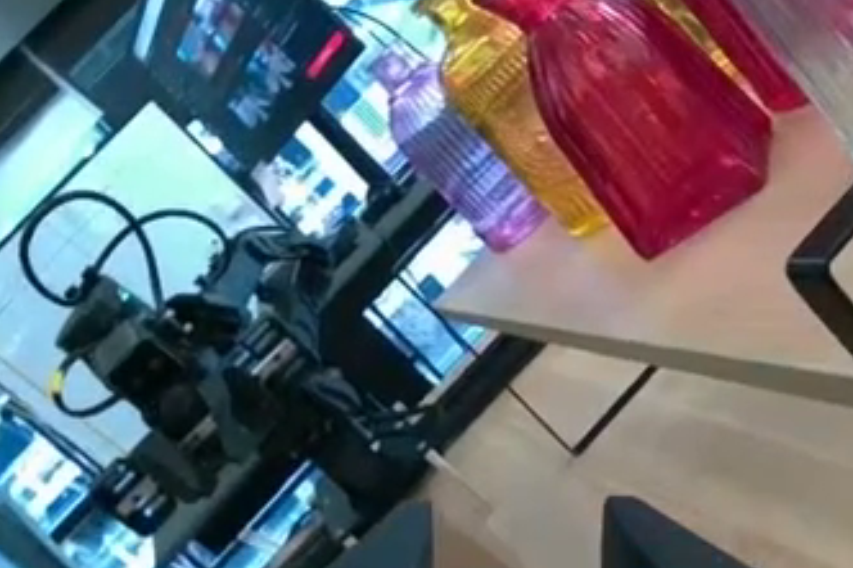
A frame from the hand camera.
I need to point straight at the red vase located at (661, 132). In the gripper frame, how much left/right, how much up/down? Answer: 2.4 inches right, 1.6 inches up
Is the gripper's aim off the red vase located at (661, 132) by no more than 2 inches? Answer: no
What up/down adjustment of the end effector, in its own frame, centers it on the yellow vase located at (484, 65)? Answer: 2.4 inches up
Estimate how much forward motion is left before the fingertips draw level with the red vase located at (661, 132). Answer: ~7.6 inches
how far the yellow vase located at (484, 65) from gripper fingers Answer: ~11.9 inches
